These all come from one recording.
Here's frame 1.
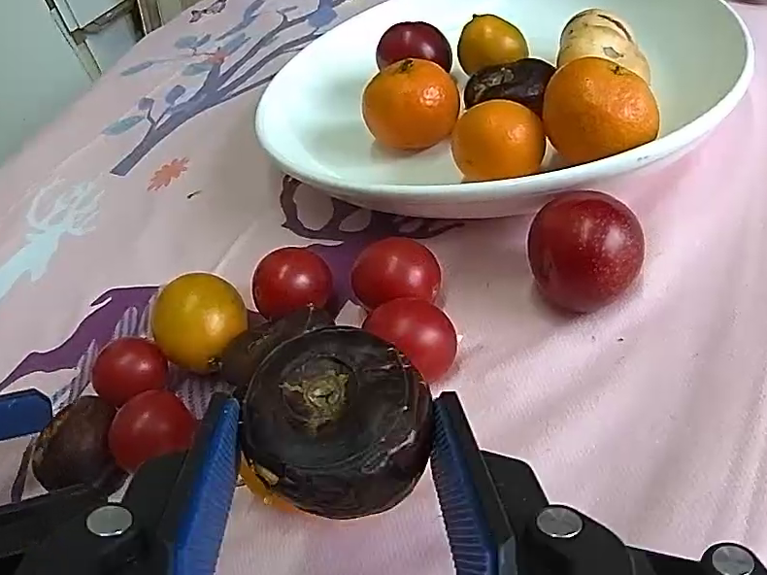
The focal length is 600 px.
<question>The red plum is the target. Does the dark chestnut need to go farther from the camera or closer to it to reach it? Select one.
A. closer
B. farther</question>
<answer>B</answer>
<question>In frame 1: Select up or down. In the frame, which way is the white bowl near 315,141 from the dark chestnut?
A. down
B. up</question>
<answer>B</answer>
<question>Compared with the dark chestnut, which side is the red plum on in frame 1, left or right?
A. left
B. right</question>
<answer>B</answer>
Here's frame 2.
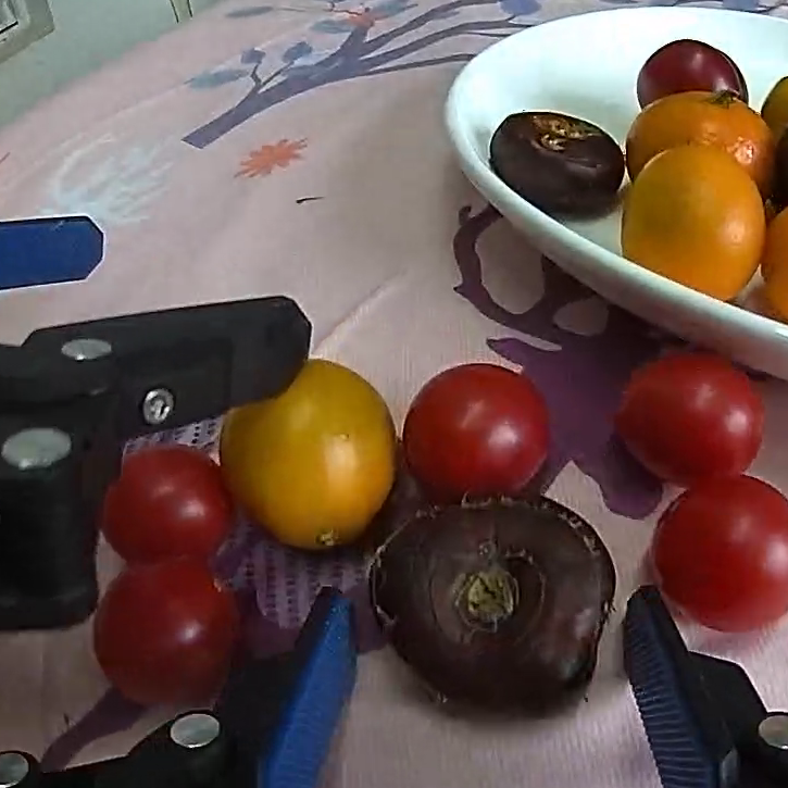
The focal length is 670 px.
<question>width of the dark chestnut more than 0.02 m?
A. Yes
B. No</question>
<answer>A</answer>
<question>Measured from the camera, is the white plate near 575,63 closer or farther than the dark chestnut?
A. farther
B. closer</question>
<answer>A</answer>
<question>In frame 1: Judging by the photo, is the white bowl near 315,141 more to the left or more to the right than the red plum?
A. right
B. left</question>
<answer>B</answer>
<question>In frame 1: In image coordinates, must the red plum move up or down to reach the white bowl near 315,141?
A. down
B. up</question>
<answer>B</answer>
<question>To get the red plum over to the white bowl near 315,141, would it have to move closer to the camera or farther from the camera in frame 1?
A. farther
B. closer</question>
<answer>A</answer>
